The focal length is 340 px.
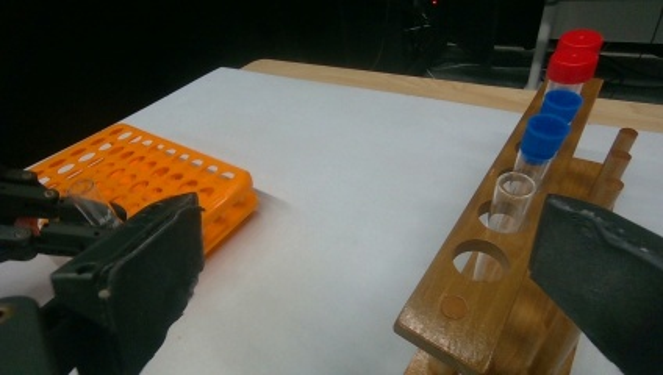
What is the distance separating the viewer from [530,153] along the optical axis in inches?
6.02

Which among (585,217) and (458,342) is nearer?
(585,217)

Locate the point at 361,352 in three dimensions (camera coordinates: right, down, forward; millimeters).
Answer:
(19, 102, 208)

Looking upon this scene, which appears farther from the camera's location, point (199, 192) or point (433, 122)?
point (433, 122)

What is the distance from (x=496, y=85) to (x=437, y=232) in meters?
1.717

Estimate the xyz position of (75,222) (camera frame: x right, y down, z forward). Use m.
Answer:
(-0.161, 0.023, 0.213)

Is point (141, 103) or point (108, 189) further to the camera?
point (141, 103)

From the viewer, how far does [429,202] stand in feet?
0.972

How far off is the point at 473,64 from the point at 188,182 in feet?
6.580

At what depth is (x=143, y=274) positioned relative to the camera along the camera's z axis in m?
0.064

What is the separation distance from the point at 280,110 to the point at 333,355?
1.154 ft

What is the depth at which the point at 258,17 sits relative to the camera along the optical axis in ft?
5.059

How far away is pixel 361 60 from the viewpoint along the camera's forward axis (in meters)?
1.622

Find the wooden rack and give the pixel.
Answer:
(501, 264)

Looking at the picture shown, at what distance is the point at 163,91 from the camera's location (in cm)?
114.4

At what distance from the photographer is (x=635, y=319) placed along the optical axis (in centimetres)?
6.1

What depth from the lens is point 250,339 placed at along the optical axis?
0.226 m

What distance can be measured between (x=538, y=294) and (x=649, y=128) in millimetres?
287
